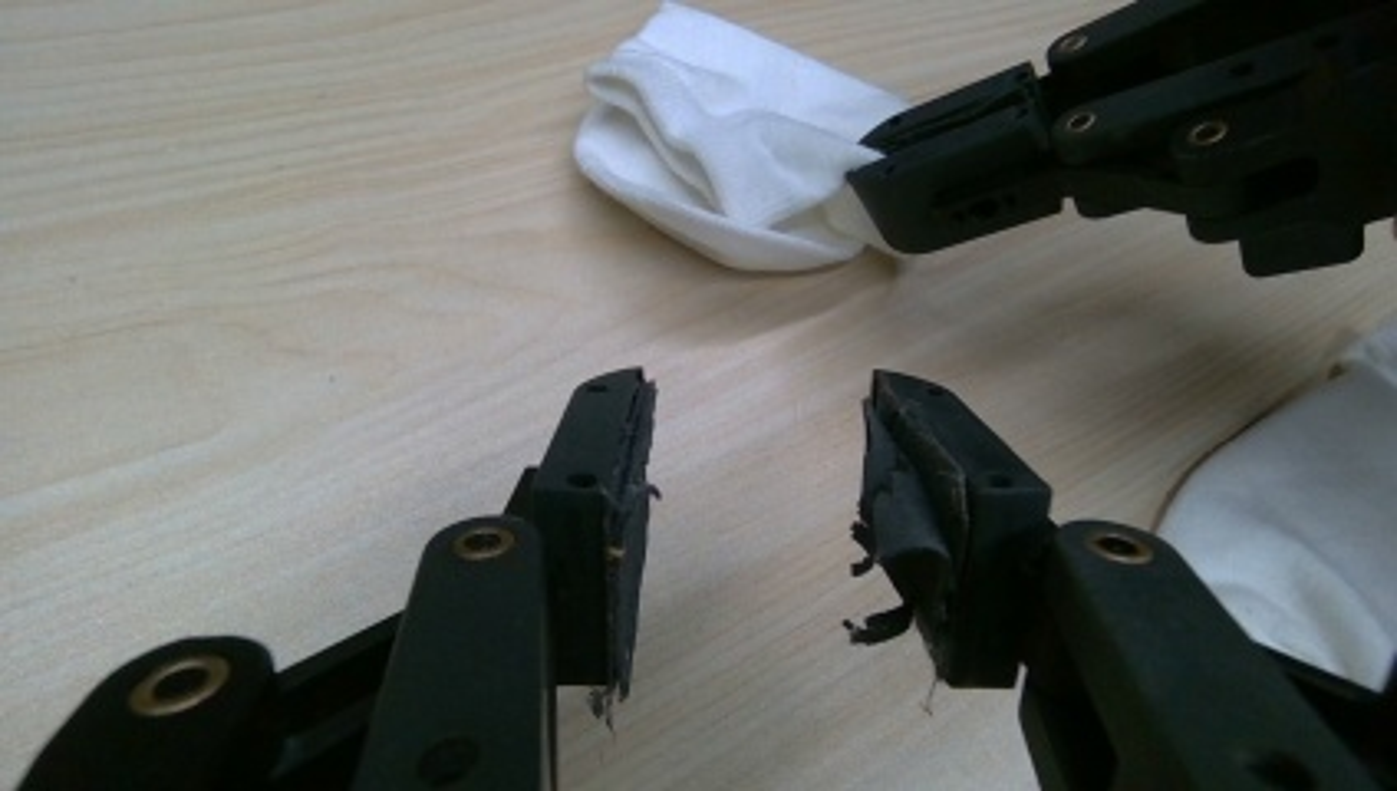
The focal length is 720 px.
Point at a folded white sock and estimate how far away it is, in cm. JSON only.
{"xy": [726, 149], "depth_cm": 16.2}
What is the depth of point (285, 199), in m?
0.160
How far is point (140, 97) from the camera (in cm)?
16.6
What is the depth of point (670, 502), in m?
0.141
